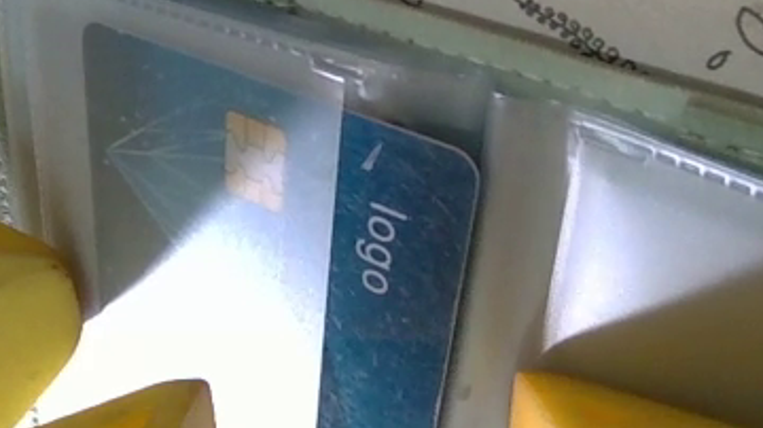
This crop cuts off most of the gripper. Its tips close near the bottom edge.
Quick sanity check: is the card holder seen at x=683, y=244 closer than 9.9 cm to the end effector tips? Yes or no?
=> yes
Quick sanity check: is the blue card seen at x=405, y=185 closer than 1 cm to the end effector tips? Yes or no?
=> no
